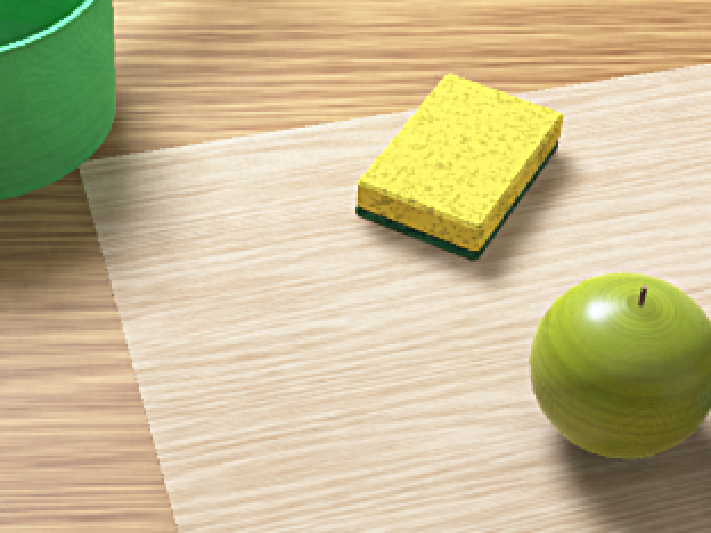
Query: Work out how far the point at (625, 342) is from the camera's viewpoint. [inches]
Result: 26.3
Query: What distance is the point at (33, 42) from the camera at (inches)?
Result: 30.1
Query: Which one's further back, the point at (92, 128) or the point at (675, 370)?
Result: point at (92, 128)
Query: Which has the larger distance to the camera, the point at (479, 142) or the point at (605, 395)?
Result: point at (479, 142)
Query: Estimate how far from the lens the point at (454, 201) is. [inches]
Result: 31.6
